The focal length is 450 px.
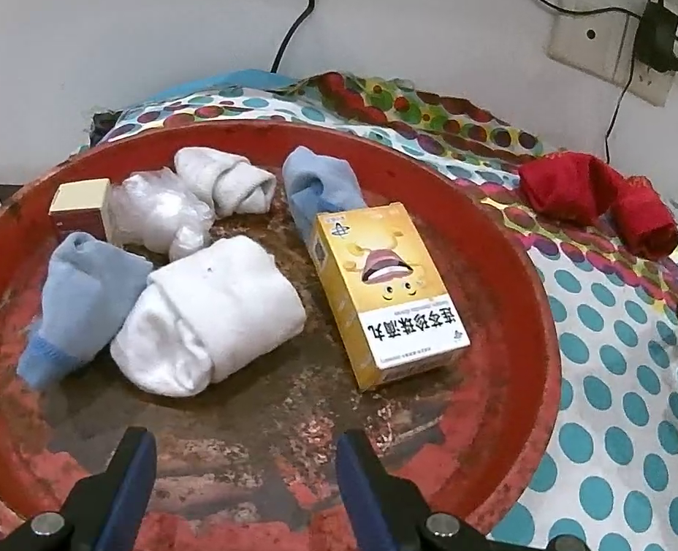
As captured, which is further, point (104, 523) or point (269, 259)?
point (269, 259)

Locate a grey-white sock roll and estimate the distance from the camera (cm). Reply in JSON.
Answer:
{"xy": [227, 182], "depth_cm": 27.4}

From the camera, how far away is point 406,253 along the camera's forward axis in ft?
0.732

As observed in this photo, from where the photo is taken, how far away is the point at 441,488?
177mm

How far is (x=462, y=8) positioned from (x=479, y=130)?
136 millimetres

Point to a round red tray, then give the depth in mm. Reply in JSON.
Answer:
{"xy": [538, 324], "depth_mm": 216}

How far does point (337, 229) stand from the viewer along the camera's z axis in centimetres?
22.1

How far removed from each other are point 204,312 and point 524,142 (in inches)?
16.95

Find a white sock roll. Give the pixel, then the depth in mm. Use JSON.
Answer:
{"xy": [209, 317], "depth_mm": 174}

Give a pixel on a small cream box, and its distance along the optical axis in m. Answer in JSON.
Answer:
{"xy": [82, 204], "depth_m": 0.189}

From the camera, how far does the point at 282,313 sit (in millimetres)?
193

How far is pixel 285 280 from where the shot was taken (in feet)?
0.645

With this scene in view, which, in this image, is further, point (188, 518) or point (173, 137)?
point (173, 137)

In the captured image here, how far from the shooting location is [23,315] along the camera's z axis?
0.674 ft

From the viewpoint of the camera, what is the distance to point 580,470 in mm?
193

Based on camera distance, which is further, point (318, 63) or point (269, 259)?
point (318, 63)

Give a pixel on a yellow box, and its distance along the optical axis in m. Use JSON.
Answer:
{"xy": [388, 295], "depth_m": 0.207}

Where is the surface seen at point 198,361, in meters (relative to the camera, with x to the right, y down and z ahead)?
(-0.056, 0.034, 0.171)

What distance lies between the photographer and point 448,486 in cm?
17.8

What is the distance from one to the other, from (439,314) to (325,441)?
0.078 metres

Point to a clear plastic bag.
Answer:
(158, 211)

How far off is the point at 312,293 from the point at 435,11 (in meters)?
0.336

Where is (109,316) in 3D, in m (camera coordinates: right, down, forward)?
(-0.095, 0.016, 0.169)
